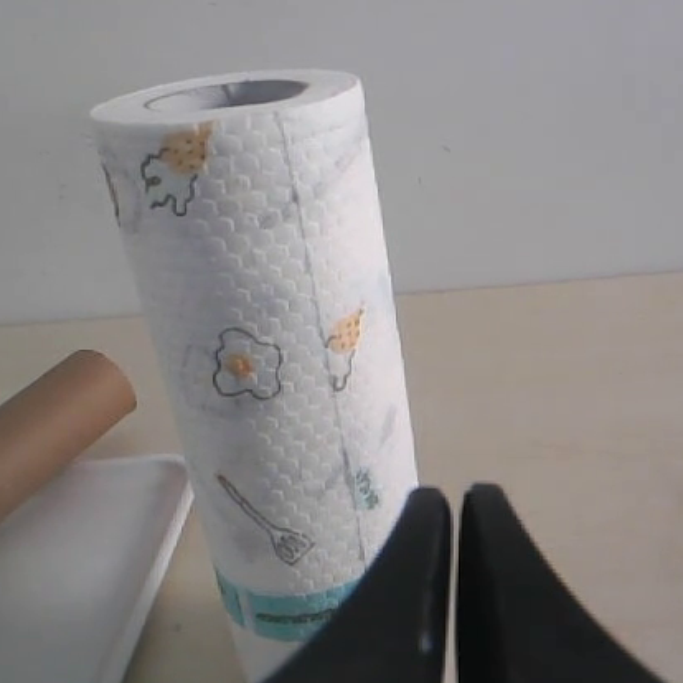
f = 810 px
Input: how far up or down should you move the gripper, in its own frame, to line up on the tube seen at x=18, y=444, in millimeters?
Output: down by 147
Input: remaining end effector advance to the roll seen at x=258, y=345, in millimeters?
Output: 125
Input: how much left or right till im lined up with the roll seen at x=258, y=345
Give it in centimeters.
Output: left by 5.9
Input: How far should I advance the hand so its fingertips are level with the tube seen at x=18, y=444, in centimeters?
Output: 30.2
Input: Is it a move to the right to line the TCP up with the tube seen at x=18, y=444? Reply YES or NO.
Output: NO.
